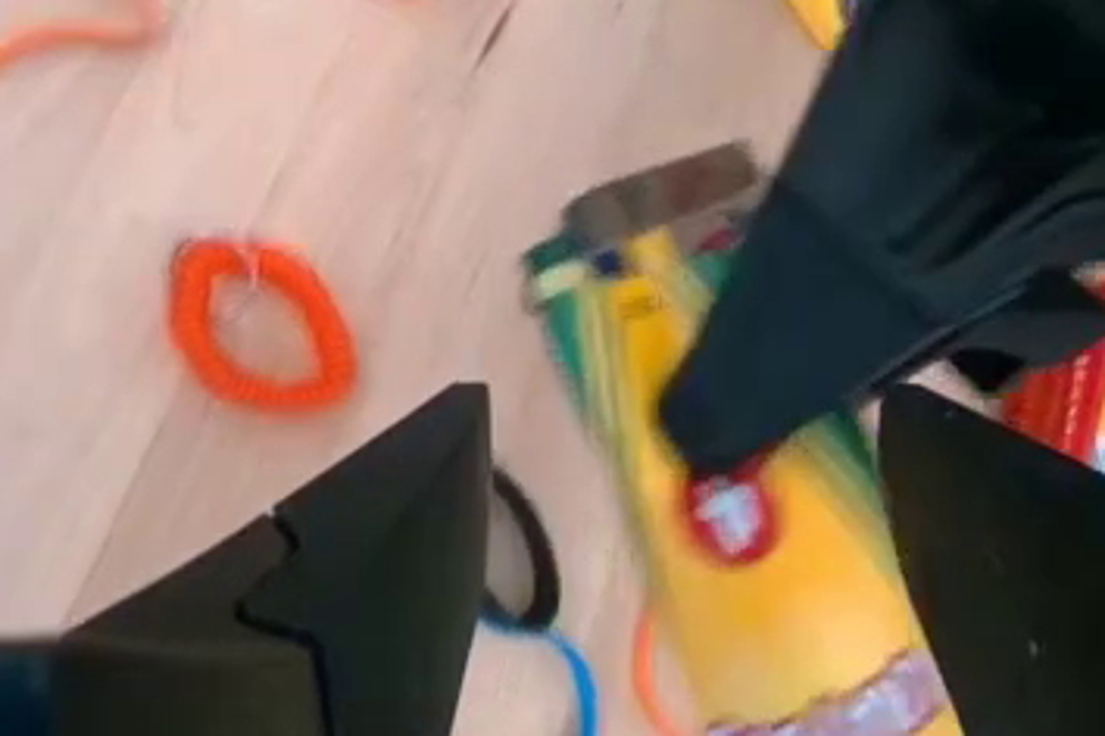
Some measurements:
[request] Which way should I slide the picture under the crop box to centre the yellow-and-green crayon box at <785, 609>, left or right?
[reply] left
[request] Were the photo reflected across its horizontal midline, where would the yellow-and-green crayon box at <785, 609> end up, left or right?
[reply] right
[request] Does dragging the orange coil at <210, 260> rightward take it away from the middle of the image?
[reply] no
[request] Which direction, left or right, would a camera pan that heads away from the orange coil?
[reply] right
